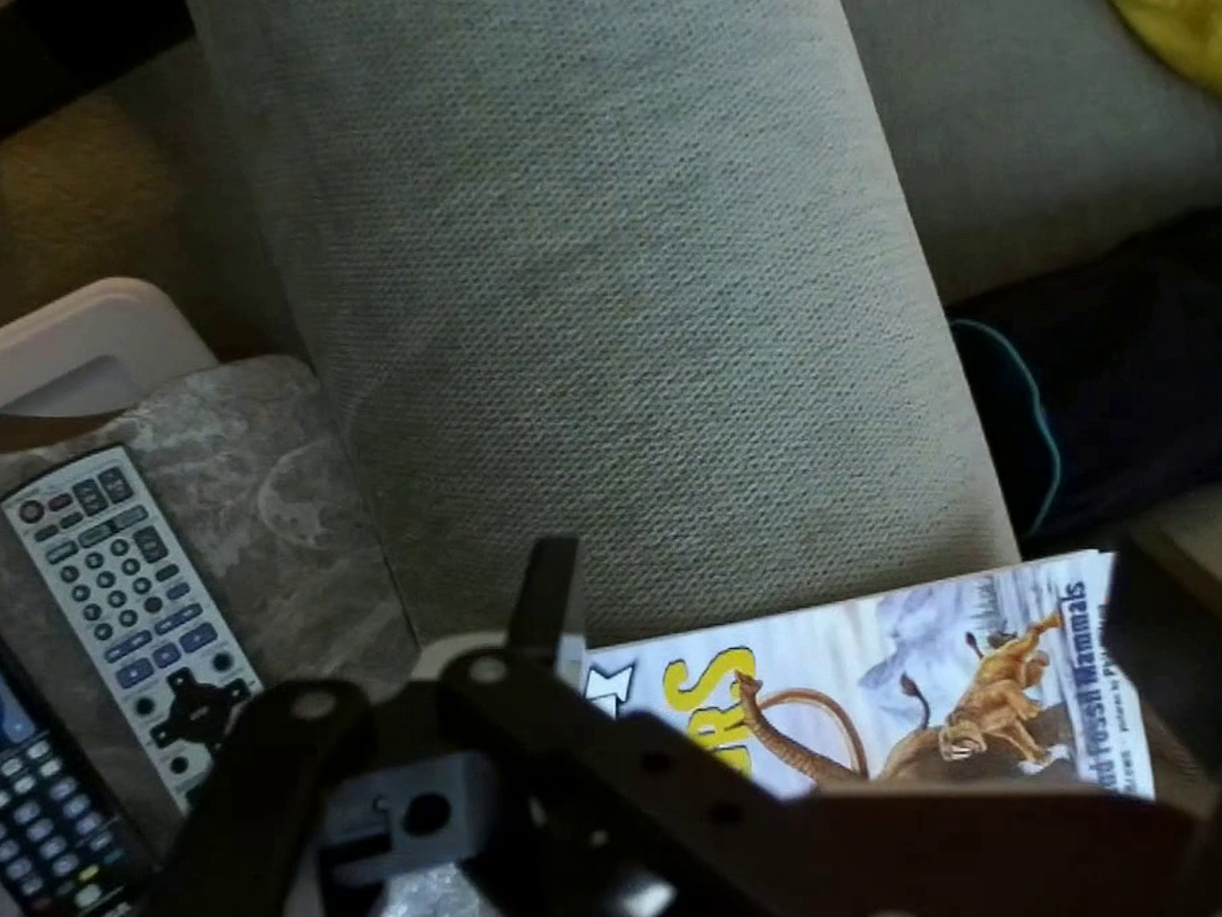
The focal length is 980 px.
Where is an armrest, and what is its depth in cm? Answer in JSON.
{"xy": [606, 287], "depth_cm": 33.7}
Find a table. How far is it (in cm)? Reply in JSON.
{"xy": [271, 475], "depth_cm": 43.4}
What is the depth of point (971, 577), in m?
0.364
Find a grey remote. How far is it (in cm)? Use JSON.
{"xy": [130, 611], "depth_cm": 39.6}
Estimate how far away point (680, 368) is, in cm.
34.1
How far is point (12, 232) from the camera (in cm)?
88.7
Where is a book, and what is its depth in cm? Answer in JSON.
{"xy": [941, 690], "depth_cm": 35.7}
